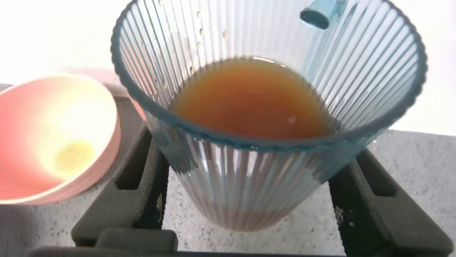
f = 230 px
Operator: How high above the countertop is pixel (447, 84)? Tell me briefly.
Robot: Relative to the countertop, the height of pixel (447, 84) is 3.3 inches.
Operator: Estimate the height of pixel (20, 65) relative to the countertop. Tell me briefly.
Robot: Relative to the countertop, the height of pixel (20, 65) is 1.4 inches.
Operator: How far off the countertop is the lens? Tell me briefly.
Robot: The camera is 10.8 inches above the countertop.
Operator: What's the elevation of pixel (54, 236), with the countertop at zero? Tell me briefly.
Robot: Measured up from the countertop, pixel (54, 236) is at 0.0 inches.
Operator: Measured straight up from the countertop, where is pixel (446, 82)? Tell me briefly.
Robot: Measured up from the countertop, pixel (446, 82) is at 3.4 inches.
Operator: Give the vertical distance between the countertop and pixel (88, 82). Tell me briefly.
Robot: Relative to the countertop, the height of pixel (88, 82) is 2.7 inches.
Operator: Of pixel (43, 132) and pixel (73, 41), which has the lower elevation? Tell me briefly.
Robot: The one that's lower is pixel (43, 132).
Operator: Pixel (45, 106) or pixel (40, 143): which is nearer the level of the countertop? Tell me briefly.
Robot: The one that's lower is pixel (40, 143).
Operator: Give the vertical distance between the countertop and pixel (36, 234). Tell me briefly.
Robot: Measured up from the countertop, pixel (36, 234) is at 0.0 inches.
